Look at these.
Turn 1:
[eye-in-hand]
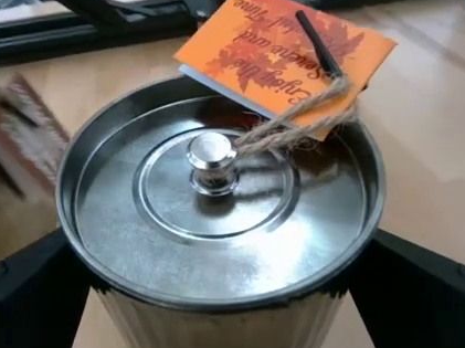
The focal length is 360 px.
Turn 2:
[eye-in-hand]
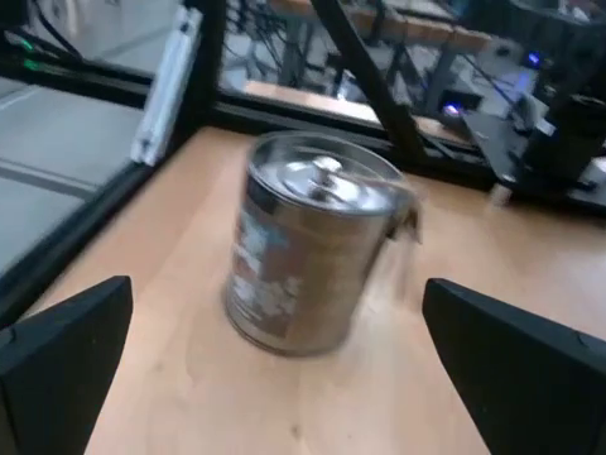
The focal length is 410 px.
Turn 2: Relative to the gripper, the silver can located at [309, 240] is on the right.
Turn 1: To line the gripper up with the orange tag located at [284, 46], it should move 2 centimetres right and 5 centimetres up.
